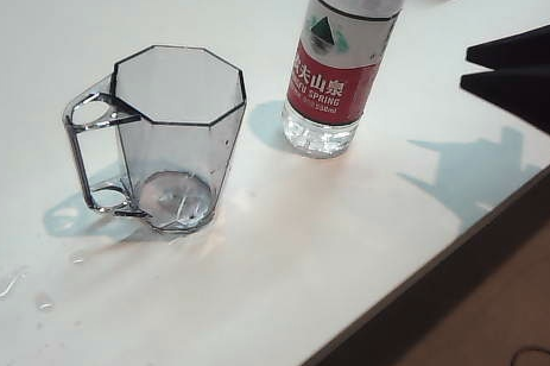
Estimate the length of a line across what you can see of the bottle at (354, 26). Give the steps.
Actual size ≈ 5.7 cm
Edge pixels: (307, 14), (388, 35)
Apparent size = √((388 − 307)² + (35 − 14)²) = 84 px
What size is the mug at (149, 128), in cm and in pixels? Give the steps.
Actual size ≈ 11.4 cm
Edge pixels: (123, 215), (174, 46)
Apparent size = √((174 − 123)² + (215 − 46)²) = 177 px
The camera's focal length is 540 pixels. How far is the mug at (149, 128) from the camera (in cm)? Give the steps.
Distance from the camera = focal length × actual size ÷ apparent size = 540 × 11.4 ÷ 177 = 34.8 cm
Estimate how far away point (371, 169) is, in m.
0.44
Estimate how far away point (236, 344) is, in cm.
31.7
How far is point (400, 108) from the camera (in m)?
0.50
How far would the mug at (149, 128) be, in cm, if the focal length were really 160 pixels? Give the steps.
Distance from the camera = focal length × actual size ÷ apparent size = 160 × 11.4 ÷ 177 = 10.3 cm
